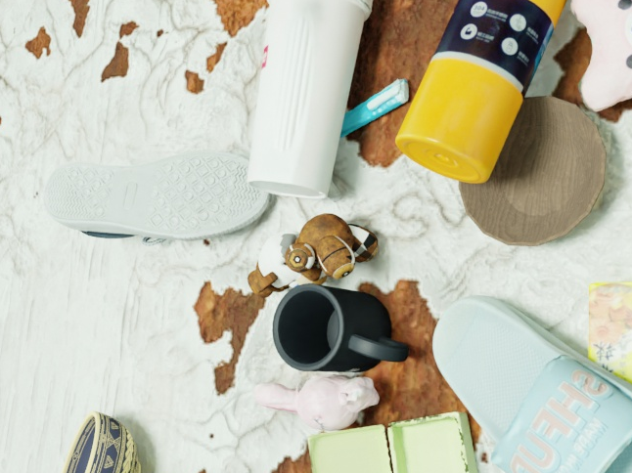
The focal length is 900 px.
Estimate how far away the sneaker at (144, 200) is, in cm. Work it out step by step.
Opposite edges: (44, 195), (270, 195)
Actual size parallel to the image plane ≈ 22.4 cm
Size in pixels = 270 - 44 = 226 px
Distance from the camera = focal length · actual size / size in pixels = 900 · 22.4 / 226 = 89.2 cm
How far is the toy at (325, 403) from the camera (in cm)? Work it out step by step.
Opposite edges: (255, 399), (380, 399)
Actual size parallel to the image plane ≈ 10.6 cm
Size in pixels = 380 - 255 = 125 px
Distance from the camera = focal length · actual size / size in pixels = 900 · 10.6 / 125 = 76.3 cm
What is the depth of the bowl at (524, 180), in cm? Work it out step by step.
Opposite edges: (584, 111), (489, 236)
Actual size parallel to the image plane ≈ 12.1 cm
Size in pixels = √((584 - 489)² + (236 - 111)²) = 157 px
Distance from the camera = focal length · actual size / size in pixels = 900 · 12.1 / 157 = 69.4 cm
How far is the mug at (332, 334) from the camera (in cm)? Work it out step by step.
Opposite edges: (275, 345), (407, 345)
Actual size parallel to the image plane ≈ 11.0 cm
Size in pixels = 407 - 275 = 132 px
Distance from the camera = focal length · actual size / size in pixels = 900 · 11.0 / 132 = 75.0 cm
